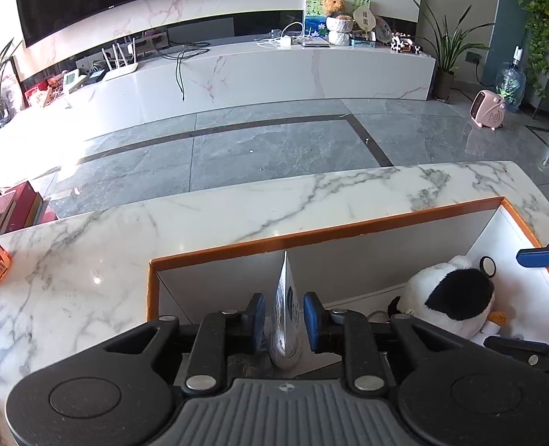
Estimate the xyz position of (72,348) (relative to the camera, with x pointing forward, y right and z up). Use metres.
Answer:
(0.233, -0.223, -0.133)

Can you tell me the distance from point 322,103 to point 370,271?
141.1 centimetres

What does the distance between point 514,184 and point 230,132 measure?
113.7 centimetres

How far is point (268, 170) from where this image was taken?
3.524 ft

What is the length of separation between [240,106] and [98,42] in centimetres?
97.0

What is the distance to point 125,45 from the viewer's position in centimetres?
120.8

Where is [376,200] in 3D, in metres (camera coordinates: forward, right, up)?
(0.363, 0.134, 0.030)

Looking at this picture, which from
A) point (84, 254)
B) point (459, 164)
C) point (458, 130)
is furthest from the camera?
point (458, 130)

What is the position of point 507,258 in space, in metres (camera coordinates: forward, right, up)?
(0.201, 0.218, -0.031)

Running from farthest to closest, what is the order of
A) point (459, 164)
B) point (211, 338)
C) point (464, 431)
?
point (459, 164), point (211, 338), point (464, 431)

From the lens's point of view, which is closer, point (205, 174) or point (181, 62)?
point (205, 174)

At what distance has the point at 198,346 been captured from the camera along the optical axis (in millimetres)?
77

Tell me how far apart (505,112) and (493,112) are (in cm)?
64.3

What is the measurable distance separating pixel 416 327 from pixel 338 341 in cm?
2.8

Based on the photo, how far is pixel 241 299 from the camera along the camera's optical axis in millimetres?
218

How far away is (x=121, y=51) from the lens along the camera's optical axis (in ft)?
3.984

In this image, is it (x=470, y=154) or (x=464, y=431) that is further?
(x=470, y=154)

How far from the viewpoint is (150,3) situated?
109.2cm

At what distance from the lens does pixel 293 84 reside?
140.3 cm

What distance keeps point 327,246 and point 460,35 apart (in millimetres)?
1960

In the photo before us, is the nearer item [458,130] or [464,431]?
[464,431]

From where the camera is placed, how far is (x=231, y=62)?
125.9 cm

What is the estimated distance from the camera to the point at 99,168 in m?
1.165
